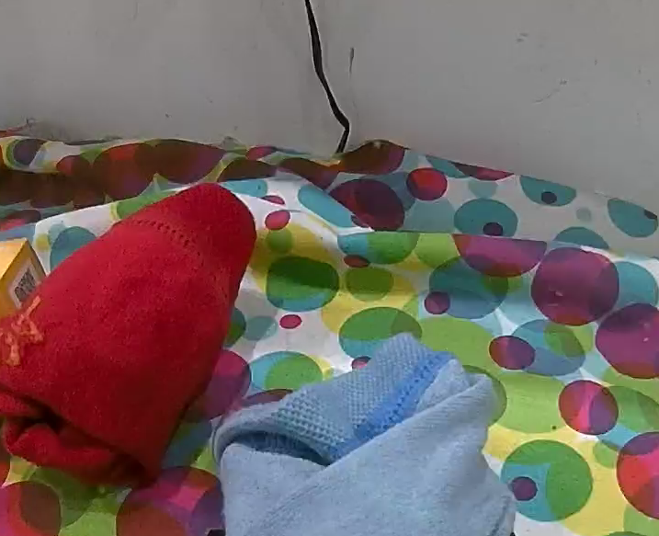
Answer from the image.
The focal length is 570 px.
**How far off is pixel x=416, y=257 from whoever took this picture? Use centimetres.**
about 17.1 cm

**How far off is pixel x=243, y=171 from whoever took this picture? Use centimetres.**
about 21.7 cm

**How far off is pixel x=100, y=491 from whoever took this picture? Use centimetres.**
about 13.2 cm

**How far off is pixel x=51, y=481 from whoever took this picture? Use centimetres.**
about 13.5 cm

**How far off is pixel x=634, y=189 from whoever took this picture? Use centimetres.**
about 22.3 cm

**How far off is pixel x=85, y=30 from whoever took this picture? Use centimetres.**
about 24.8 cm

